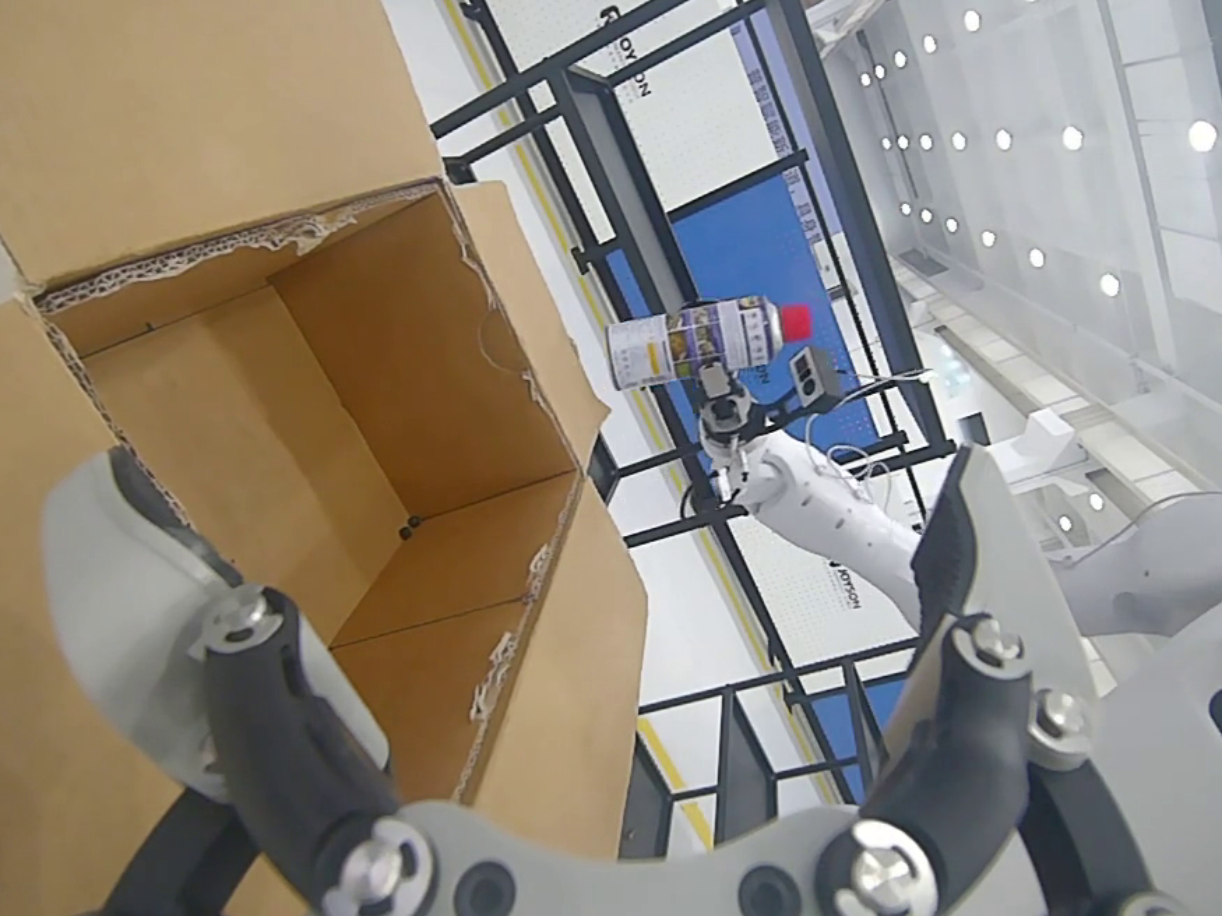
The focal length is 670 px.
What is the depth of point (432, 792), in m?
0.27
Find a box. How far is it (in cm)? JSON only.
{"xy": [176, 108], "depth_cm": 21.9}
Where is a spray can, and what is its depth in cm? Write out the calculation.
Position in the image: (742, 334)
Endpoints: (610, 358), (810, 319)
Apparent size = sqrt((810 - 610)^2 + (358 - 319)^2) = 204 px
Physical size ≈ 19.3 cm
Distance = focal length * physical size / apparent size = 670 * 19.3 / 204 = 63.4 cm
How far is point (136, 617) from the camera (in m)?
0.08
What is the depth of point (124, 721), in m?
0.08
